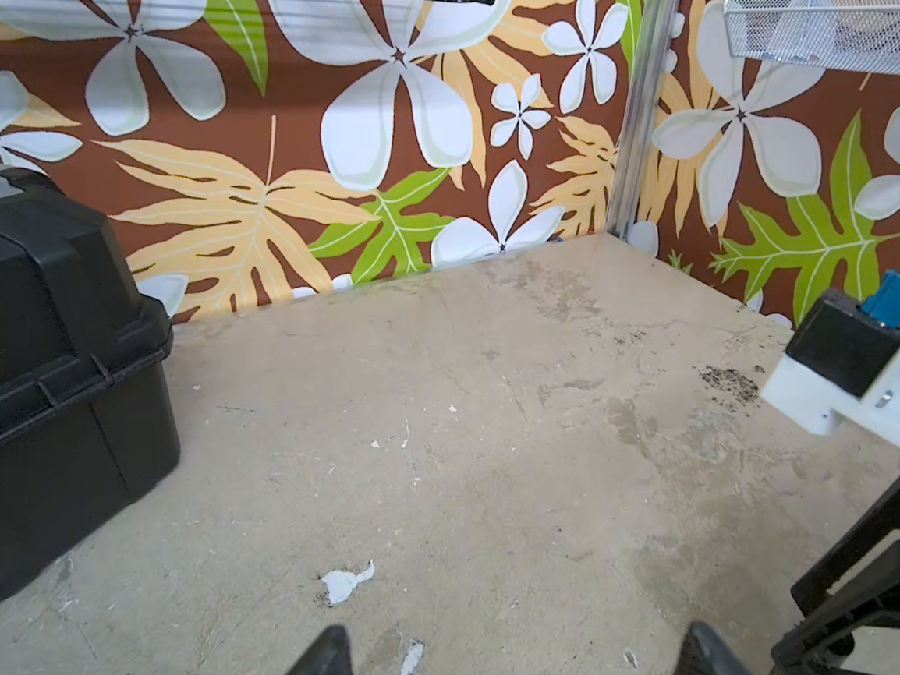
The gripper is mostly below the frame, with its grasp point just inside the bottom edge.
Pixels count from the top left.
- finger-to-white scrap near (338,581) gap: 25.4 centimeters
